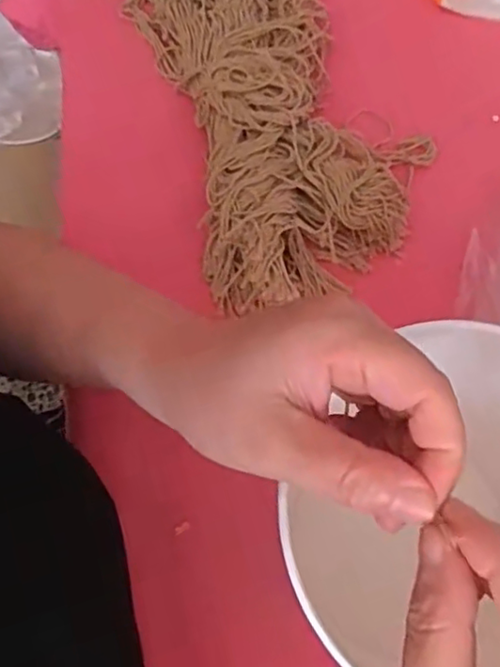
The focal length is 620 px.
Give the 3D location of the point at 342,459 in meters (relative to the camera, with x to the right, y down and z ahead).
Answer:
(0.029, 0.039, 0.192)

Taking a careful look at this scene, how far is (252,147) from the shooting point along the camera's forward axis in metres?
0.43

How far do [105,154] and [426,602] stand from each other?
0.68 meters

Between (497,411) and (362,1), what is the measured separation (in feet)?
1.40

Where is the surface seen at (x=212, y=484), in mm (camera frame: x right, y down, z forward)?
(-23, 93, 385)

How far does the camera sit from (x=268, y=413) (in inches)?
7.90

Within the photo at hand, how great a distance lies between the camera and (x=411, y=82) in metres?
0.55

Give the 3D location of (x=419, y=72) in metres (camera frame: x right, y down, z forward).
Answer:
(0.151, -0.232, 0.551)

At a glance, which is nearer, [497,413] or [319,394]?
[319,394]

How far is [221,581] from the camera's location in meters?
0.37

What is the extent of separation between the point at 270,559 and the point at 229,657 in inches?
2.23

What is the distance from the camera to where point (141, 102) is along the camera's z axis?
0.69 metres

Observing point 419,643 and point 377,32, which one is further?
point 377,32

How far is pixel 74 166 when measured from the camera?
767 millimetres

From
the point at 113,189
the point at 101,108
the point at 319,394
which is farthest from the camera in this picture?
the point at 113,189

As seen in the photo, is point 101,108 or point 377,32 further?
point 101,108

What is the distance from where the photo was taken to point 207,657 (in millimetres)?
352

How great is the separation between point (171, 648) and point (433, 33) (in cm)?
53.1

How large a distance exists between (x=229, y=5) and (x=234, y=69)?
63mm

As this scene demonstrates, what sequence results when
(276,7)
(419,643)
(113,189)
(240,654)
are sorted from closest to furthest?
(419,643) < (240,654) < (276,7) < (113,189)

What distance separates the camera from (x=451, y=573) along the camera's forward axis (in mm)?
179

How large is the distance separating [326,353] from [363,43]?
457 millimetres

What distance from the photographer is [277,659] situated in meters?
0.35
